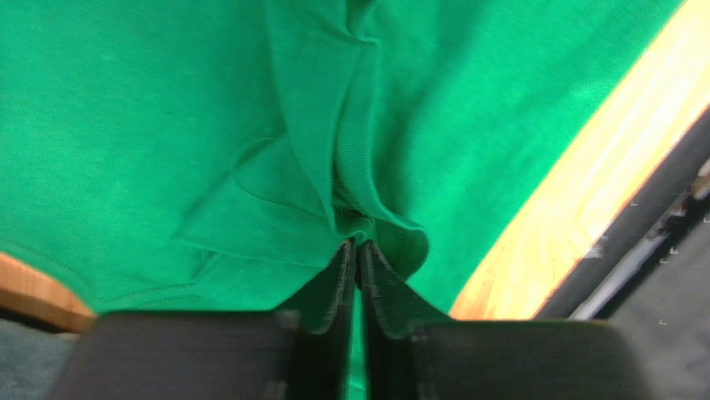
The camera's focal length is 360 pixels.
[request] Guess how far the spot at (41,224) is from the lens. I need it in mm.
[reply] 188 mm.
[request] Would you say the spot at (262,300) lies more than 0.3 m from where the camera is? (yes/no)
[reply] No.
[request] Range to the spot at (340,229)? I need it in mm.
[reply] 164 mm.
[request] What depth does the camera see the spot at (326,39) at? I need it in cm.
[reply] 14.2 cm.
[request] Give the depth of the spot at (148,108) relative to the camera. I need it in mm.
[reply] 161 mm.
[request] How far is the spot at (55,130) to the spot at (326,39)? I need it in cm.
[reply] 13.5 cm.
